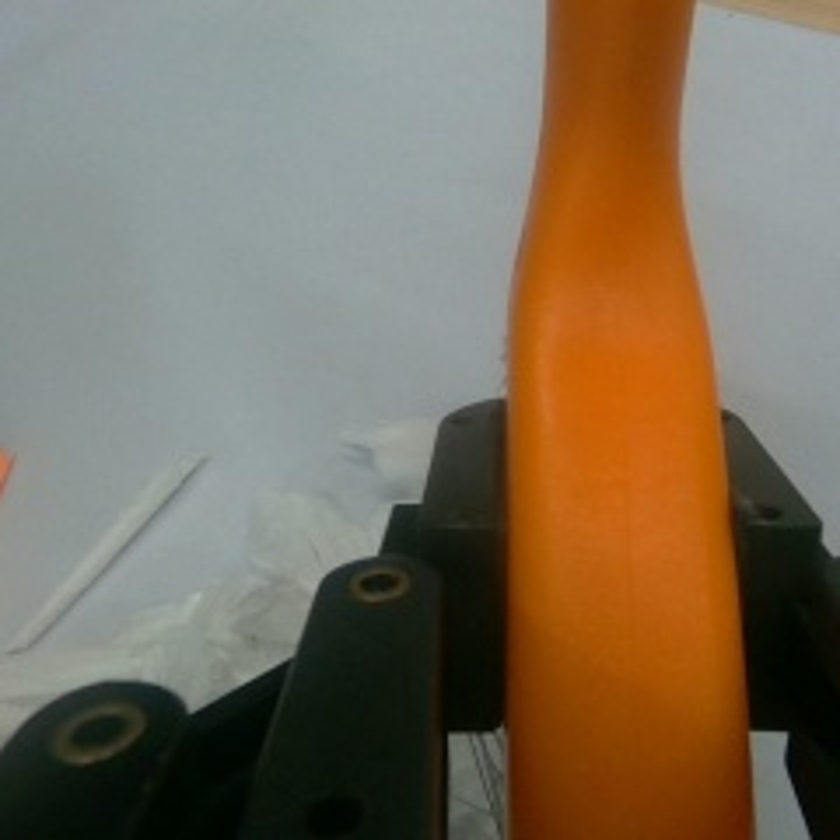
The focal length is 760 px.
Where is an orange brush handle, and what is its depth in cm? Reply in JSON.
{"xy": [628, 722], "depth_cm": 6.9}
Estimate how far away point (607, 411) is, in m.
0.083
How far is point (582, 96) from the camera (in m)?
0.091
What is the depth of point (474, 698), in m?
0.078
